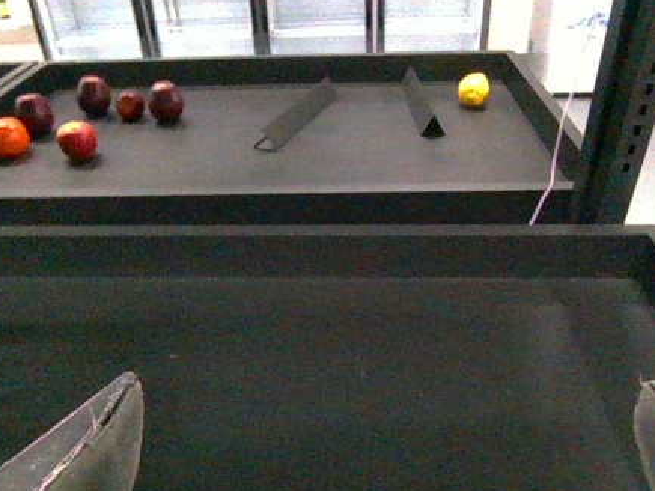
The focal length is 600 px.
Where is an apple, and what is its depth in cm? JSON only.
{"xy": [76, 136], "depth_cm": 116.9}
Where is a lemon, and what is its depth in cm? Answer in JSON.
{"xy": [475, 88], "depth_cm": 136.3}
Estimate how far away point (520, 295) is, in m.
0.809
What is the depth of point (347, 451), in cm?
59.2
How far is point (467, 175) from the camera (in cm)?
108.7
